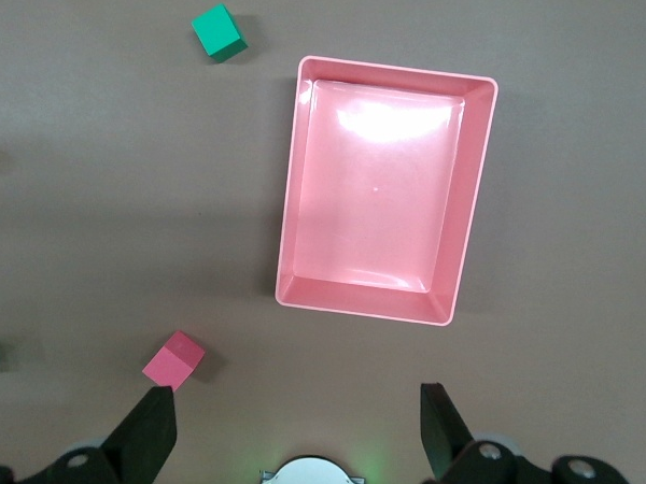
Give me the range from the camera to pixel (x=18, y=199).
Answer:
656 millimeters
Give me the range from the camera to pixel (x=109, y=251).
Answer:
669 millimeters
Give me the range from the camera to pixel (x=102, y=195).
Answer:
648 millimeters
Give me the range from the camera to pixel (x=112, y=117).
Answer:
619 millimeters
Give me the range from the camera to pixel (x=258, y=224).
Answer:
646 millimeters
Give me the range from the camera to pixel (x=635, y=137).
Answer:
585 millimeters
